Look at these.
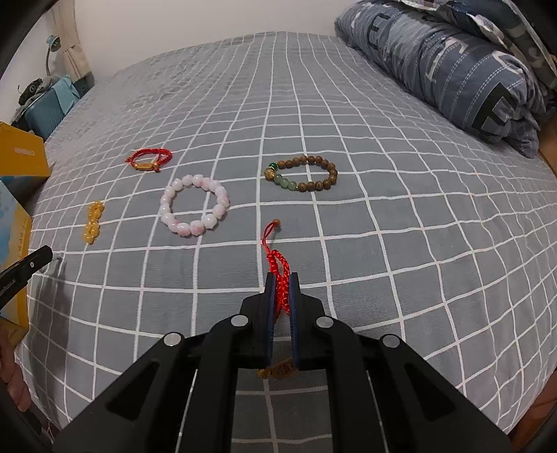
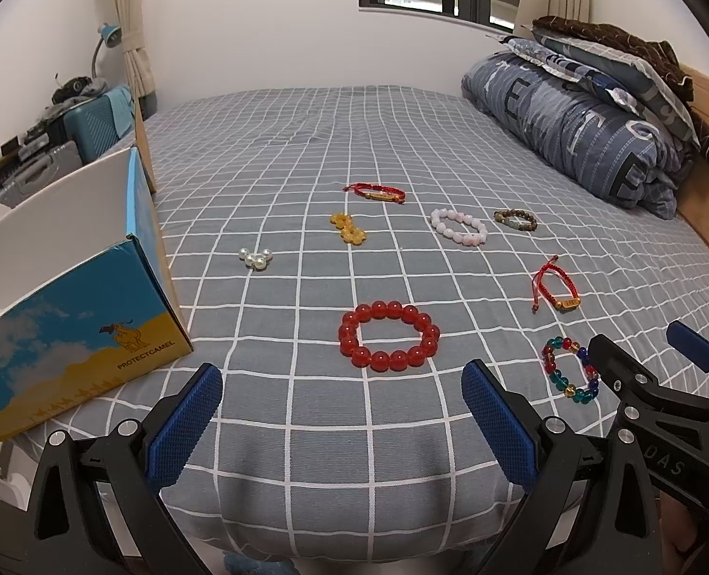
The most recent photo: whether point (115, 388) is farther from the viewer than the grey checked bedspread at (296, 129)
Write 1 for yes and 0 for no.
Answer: 0
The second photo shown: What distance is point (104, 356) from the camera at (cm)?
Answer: 15.1 cm
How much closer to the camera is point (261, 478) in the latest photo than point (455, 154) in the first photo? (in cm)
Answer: 8.3 cm
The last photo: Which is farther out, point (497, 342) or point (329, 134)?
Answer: Point (329, 134)
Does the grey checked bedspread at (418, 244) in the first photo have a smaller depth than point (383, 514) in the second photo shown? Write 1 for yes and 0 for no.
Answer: 0
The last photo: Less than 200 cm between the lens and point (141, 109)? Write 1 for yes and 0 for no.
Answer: 1
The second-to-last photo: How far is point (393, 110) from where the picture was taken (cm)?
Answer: 32.3 cm
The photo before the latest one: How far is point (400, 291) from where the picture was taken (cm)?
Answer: 13.9 cm
